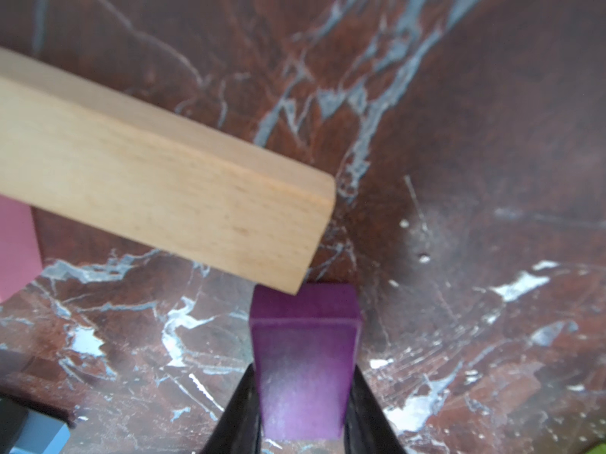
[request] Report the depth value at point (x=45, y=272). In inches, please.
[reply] About 3.5 inches
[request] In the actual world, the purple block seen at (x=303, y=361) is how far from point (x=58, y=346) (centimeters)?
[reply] About 11.5 centimeters
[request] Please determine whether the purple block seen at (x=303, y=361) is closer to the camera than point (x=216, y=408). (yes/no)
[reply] Yes
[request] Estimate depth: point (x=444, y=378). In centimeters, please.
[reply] About 9.4 centimeters
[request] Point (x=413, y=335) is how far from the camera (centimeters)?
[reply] About 8.4 centimeters
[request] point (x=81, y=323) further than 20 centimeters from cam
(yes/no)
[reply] No
